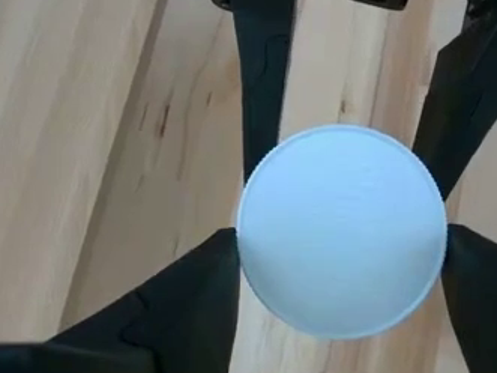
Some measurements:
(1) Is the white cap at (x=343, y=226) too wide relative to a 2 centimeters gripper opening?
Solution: Yes
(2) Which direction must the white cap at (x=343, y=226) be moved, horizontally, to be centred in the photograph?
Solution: left
